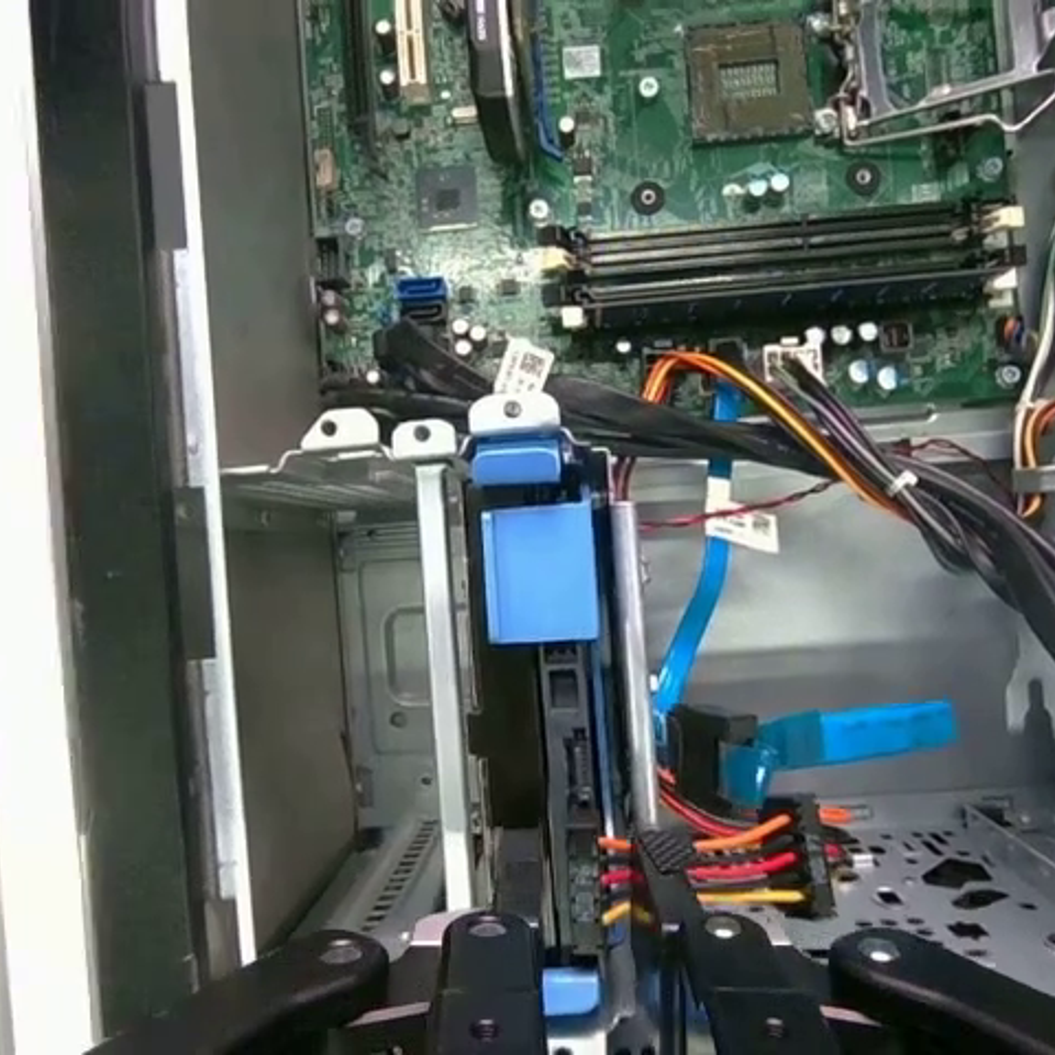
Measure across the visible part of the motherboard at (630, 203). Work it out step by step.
Actual span ≈ 23.9 cm
Endpoints: (313, 203), (1009, 203)
Span in pixels = 1009 − 313 = 696 px
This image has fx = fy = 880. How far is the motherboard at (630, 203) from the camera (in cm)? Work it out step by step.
Depth = focal length × actual span / span in pixels = 880 × 23.9 / 696 = 30.2 cm
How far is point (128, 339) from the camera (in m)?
0.16
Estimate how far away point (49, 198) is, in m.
0.16
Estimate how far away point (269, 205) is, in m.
0.26
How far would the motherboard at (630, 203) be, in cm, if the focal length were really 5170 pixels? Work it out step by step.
Depth = focal length × actual span / span in pixels = 5170 × 23.9 / 696 = 177.5 cm
